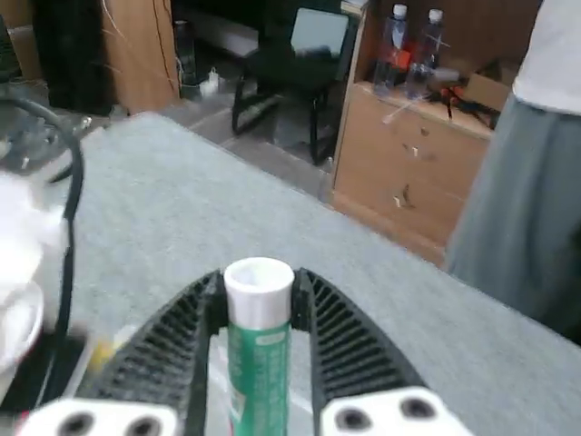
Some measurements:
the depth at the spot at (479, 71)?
1.22 m
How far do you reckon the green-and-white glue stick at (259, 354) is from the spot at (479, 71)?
1.33 m
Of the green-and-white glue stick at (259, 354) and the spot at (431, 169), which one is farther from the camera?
The spot at (431, 169)
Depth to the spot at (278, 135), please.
2.06 m
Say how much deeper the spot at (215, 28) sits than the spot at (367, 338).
2.33 m
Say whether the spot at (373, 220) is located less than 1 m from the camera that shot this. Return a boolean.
False
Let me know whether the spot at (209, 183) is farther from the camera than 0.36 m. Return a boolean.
True
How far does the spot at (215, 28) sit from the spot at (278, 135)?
0.87 m
